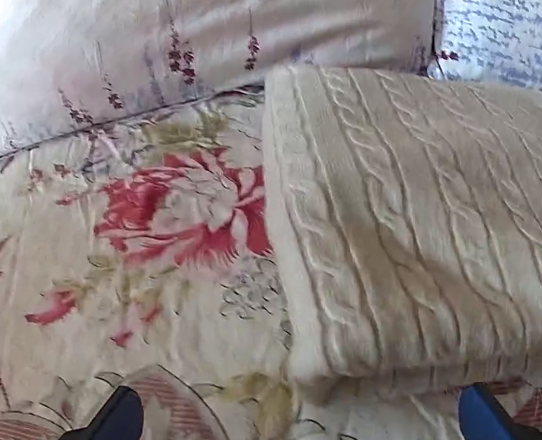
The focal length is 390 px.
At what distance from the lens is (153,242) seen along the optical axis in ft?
0.65

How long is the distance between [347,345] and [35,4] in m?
0.33

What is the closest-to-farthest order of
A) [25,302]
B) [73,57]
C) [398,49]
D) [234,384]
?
[234,384] → [25,302] → [73,57] → [398,49]

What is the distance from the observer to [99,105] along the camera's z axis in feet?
0.98

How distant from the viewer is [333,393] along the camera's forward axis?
0.376 feet

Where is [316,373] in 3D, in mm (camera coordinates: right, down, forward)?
(13, 44, 104)

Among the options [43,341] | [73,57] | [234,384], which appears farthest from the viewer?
[73,57]

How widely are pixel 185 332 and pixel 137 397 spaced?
1.93 inches

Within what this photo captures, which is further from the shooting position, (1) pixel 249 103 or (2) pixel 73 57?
(1) pixel 249 103

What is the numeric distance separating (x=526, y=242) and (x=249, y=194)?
0.15m

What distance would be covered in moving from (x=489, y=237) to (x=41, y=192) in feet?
0.94

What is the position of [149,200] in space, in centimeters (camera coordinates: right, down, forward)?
(-7.4, -1.4, 22.9)

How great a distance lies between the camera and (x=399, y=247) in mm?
128

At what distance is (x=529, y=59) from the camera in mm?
270

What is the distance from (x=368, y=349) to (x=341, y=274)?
0.03 metres

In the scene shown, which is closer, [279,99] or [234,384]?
[234,384]

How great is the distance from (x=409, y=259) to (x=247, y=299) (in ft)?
0.23

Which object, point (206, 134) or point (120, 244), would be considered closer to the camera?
point (120, 244)

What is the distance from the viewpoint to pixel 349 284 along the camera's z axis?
11.7 centimetres

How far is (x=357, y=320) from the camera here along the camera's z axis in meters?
0.11

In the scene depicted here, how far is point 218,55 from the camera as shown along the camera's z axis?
286mm

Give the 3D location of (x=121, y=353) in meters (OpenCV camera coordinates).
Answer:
(-0.064, 0.054, 0.146)

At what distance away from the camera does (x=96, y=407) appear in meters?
0.13
